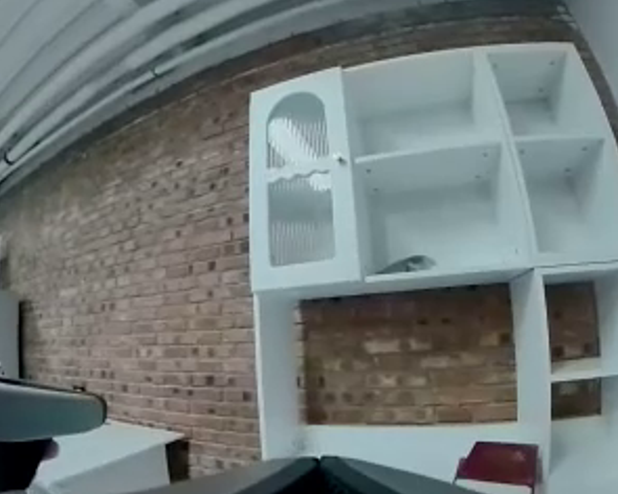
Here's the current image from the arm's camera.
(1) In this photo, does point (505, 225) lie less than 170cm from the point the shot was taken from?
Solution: yes
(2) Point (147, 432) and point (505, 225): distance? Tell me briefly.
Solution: The distance of point (147, 432) from point (505, 225) is about 154.5cm.
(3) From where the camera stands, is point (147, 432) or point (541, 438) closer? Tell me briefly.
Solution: Of point (147, 432) and point (541, 438), the lower depth value goes to point (541, 438).
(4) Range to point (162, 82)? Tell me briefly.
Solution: From the lens, point (162, 82) is about 168.0cm away.
